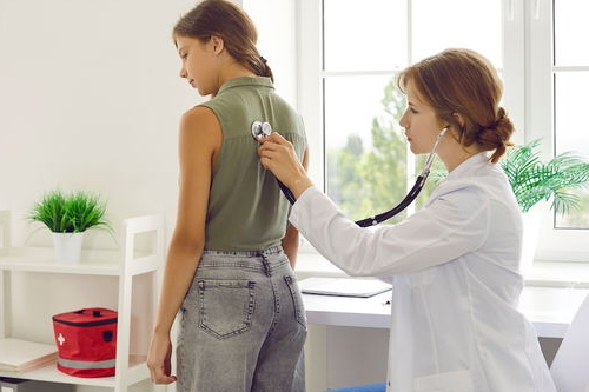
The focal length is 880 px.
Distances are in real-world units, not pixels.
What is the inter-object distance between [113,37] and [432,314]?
5.54 ft

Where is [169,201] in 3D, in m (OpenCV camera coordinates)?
(-0.38, 0.02, 2.67)

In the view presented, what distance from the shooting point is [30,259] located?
2.71 meters

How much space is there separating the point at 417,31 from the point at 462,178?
57.6 inches

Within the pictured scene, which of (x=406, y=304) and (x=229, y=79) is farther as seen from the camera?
(x=229, y=79)

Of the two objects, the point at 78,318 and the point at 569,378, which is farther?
the point at 78,318

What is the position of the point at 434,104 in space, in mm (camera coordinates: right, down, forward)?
(227, -149, 1436)

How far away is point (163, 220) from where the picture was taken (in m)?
2.64

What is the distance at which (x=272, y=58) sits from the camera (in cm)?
270

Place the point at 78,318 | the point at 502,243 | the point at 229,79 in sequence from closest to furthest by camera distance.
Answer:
the point at 502,243 < the point at 229,79 < the point at 78,318

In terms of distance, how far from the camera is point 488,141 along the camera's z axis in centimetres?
142

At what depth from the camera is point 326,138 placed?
292 centimetres

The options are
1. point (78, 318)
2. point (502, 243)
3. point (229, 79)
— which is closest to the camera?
point (502, 243)

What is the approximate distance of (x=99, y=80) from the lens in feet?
9.01

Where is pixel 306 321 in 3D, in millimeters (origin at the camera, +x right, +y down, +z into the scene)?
(25, 253, 1772)

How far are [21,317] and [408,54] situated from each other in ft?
4.98

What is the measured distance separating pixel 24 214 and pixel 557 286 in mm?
1668

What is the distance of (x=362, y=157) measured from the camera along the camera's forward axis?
2.87 m

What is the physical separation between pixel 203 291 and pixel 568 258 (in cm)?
146

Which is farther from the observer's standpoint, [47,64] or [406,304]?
[47,64]

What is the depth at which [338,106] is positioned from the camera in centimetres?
290

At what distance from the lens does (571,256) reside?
106 inches

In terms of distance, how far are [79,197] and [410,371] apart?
1.51 m
